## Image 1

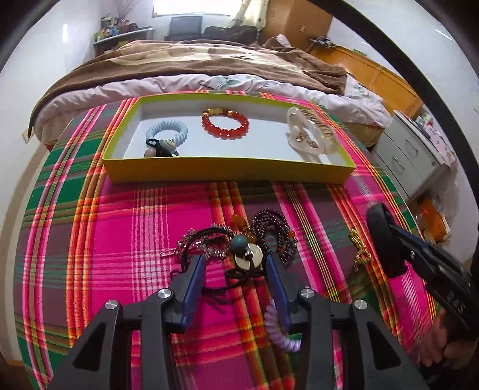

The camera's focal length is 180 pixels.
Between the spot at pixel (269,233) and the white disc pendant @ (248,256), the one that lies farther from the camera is the spot at pixel (269,233).
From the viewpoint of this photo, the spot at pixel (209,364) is 91mm away.
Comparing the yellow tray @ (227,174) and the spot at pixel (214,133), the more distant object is the spot at pixel (214,133).
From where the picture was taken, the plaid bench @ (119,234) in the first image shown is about 132mm away.
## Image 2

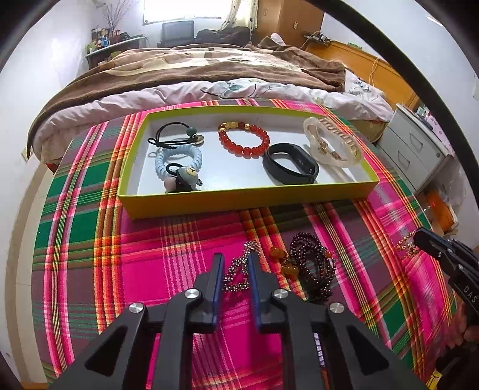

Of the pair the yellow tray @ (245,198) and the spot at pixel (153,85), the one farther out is the spot at pixel (153,85).
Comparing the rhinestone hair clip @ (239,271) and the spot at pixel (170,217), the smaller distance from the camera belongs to the rhinestone hair clip @ (239,271).
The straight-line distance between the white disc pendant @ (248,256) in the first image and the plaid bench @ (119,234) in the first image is 109mm.
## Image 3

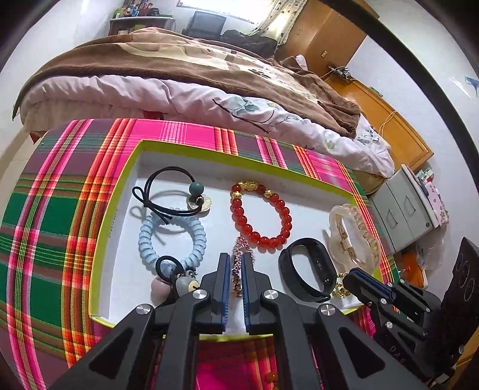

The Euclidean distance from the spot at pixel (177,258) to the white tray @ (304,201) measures 167mm.
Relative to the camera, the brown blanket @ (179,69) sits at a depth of 438mm.
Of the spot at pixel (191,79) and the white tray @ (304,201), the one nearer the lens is the white tray @ (304,201).
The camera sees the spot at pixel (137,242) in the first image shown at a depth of 132mm.
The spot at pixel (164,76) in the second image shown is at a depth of 511mm.
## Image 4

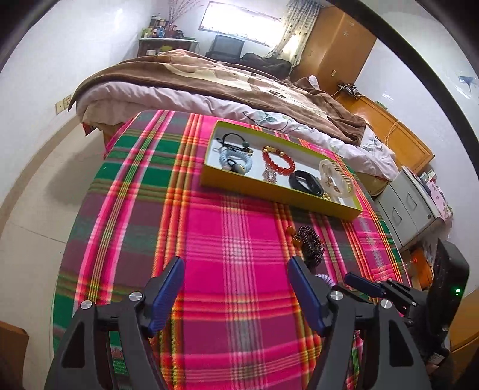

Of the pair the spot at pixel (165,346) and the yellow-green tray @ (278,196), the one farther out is the yellow-green tray @ (278,196).
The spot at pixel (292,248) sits 219mm from the camera.
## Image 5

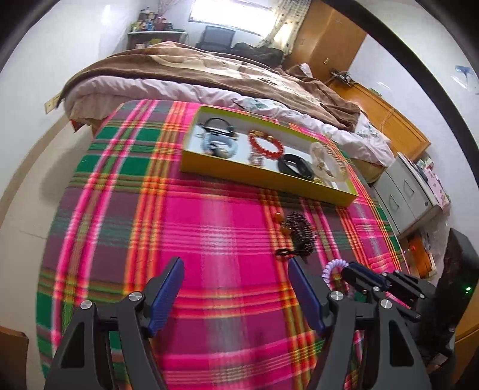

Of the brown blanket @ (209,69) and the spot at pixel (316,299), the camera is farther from the brown blanket @ (209,69).
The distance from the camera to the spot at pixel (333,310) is 69mm.
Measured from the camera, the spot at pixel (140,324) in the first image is 63mm away.
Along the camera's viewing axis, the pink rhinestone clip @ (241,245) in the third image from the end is 153mm out.
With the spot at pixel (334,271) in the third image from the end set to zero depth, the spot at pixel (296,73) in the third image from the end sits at 1058mm.
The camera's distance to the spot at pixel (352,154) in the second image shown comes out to 181mm.
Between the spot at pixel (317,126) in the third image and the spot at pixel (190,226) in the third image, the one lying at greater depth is the spot at pixel (317,126) in the third image.
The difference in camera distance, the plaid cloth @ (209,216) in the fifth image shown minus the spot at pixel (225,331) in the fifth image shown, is 65mm.
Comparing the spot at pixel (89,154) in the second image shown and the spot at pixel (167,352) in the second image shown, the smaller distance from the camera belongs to the spot at pixel (167,352) in the second image shown.
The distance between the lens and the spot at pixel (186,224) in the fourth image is 196mm.
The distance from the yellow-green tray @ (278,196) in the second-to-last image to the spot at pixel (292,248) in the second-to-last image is 74mm.
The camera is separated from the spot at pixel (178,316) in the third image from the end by 61mm.
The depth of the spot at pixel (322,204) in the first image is 189mm.
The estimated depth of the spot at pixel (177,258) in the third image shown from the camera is 131mm.
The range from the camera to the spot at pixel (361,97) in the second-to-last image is 1426mm.
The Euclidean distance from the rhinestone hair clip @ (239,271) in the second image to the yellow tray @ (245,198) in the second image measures 60mm.
